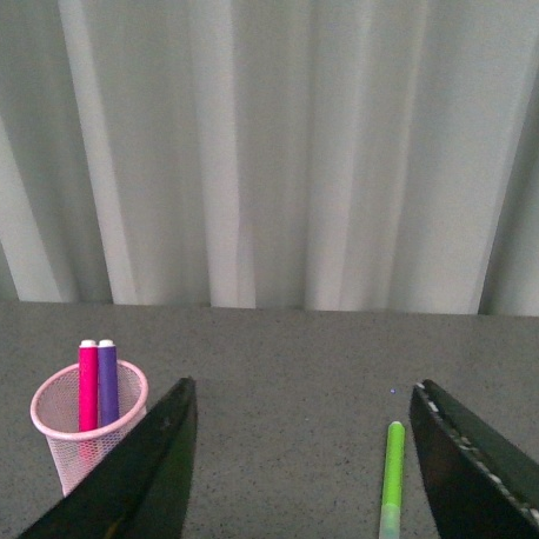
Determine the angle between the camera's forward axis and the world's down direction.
Around 63 deg.

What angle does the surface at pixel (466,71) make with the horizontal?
Around 89 deg.

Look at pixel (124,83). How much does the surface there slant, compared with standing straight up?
Around 3 deg.

